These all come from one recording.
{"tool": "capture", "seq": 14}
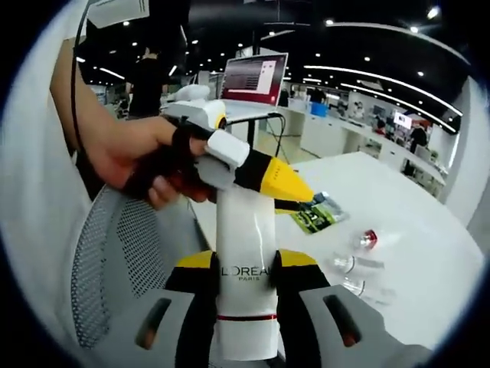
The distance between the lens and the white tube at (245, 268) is 96 millimetres.
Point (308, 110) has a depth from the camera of 2990 millimetres.
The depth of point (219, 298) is 86 millimetres.
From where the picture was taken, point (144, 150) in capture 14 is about 132 millimetres away.
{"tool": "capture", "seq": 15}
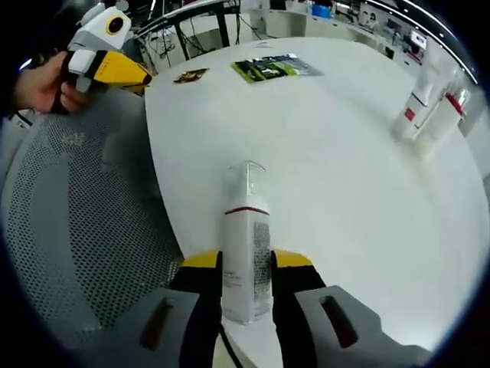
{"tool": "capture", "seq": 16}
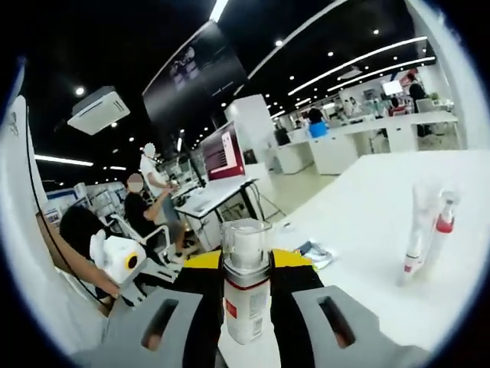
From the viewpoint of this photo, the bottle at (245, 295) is 83 millimetres away.
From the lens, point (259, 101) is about 4642 millimetres away.
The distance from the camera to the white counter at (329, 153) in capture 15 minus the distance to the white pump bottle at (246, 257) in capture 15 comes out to 66 millimetres.
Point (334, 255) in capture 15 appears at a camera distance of 118 millimetres.
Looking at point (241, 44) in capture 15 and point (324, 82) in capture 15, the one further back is point (241, 44) in capture 15.
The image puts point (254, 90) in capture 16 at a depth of 4544 millimetres.
